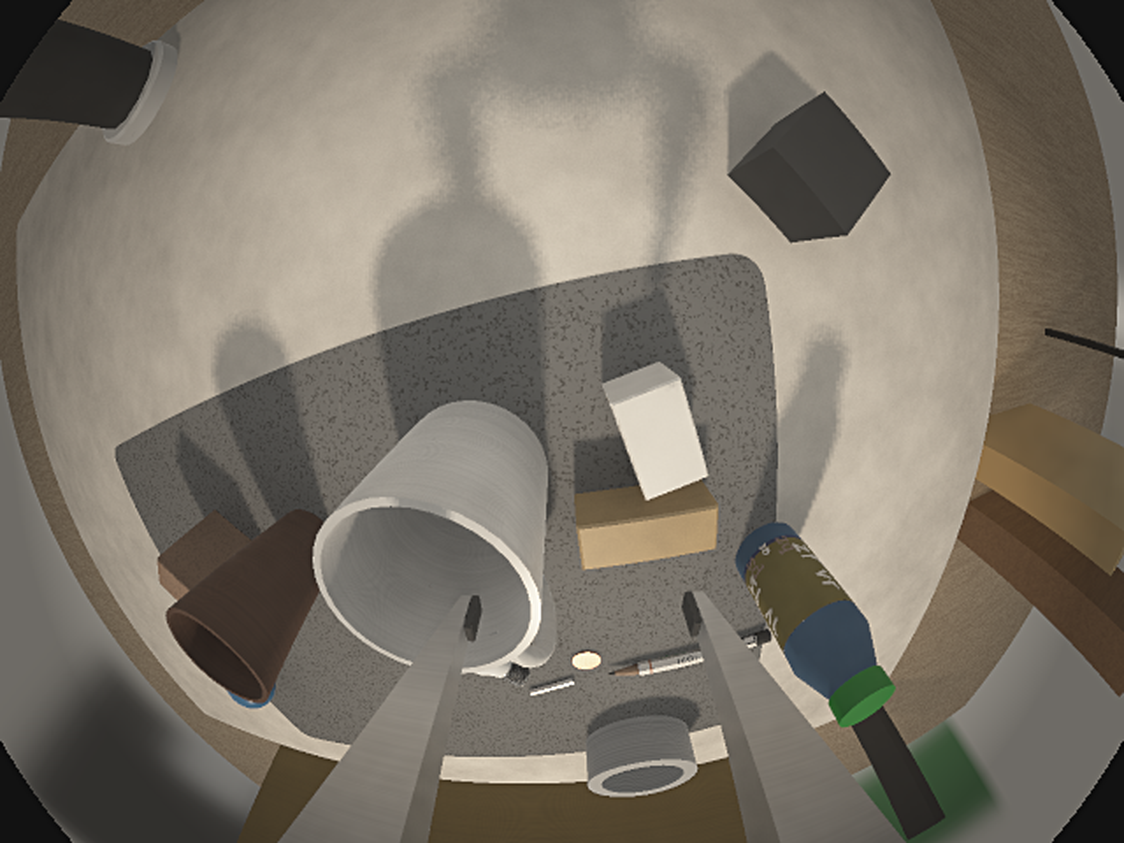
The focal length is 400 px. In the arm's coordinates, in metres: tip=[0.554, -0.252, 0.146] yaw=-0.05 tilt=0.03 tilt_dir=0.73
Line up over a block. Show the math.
Block: pixel (643, 524)
Where the gripper would land: (573, 473)
Offset right in the picture: about 0.032 m
Offset up in the picture: about -0.011 m
Picture right, in the arm's axes = (cos(yaw), sin(yaw)) = (cos(-0.05), sin(-0.05)) = (0.999, -0.050)
Picture up, in the arm's axes = (-sin(yaw), cos(yaw)) = (0.050, 0.999)
Move = offset right * picture right + offset up * picture up = 0.032 * (0.999, -0.050) + (-0.011) * (0.050, 0.999) = (0.031, -0.013) m
New position = tip + move = (0.554, -0.252) + (0.031, -0.013) = (0.585, -0.265) m
Distance to move = sqrt(0.031^2 + (-0.013)^2) = 0.034 m
Lined up to begin with (within 0.02 m)? 0.034 >= 0.02, so no
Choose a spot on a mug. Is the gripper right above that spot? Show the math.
Mug: pixel (436, 557)
Where the gripper would land: (573, 473)
Offset right in the picture: about -0.069 m
Offset up in the picture: about -0.030 m
Picture right, in the arm's axes = (cos(yaw), sin(yaw)) = (cos(-0.05), sin(-0.05)) = (0.999, -0.050)
Picture up, in the arm's axes = (-sin(yaw), cos(yaw)) = (0.050, 0.999)
Move = offset right * picture right + offset up * picture up = -0.069 * (0.999, -0.050) + (-0.030) * (0.050, 0.999) = (-0.070, -0.027) m
New position = tip + move = (0.554, -0.252) + (-0.070, -0.027) = (0.484, -0.279) m
Distance to move = sqrt((-0.070)^2 + (-0.027)^2) = 0.075 m
Lined up (within 0.02 m)? 0.075 >= 0.02, so no
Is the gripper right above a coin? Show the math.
Coin: pixel (585, 659)
Where the gripper would land: (573, 473)
Offset right in the picture: about 0.009 m
Offset up in the picture: about -0.151 m
Picture right, in the arm's axes = (cos(yaw), sin(yaw)) = (cos(-0.05), sin(-0.05)) = (0.999, -0.050)
Picture up, in the arm's axes = (-sin(yaw), cos(yaw)) = (0.050, 0.999)
Move = offset right * picture right + offset up * picture up = 0.009 * (0.999, -0.050) + (-0.151) * (0.050, 0.999) = (0.001, -0.151) m
New position = tip + move = (0.554, -0.252) + (0.001, -0.151) = (0.555, -0.403) m
Distance to move = sqrt(0.001^2 + (-0.151)^2) = 0.151 m
Lined up (within 0.02 m)? 0.151 >= 0.02, so no
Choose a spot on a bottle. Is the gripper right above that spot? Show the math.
Bottle: pixel (814, 622)
Where the gripper would land: (573, 473)
Offset right in the picture: about 0.110 m
Offset up in the picture: about -0.047 m
Picture right, in the arm's axes = (cos(yaw), sin(yaw)) = (cos(-0.05), sin(-0.05)) = (0.999, -0.050)
Picture up, in the arm's axes = (-sin(yaw), cos(yaw)) = (0.050, 0.999)
Move = offset right * picture right + offset up * picture up = 0.110 * (0.999, -0.050) + (-0.047) * (0.050, 0.999) = (0.108, -0.052) m
New position = tip + move = (0.554, -0.252) + (0.108, -0.052) = (0.662, -0.304) m
Distance to move = sqrt(0.108^2 + (-0.052)^2) = 0.120 m
Lined up (within 0.02 m)? 0.120 >= 0.02, so no
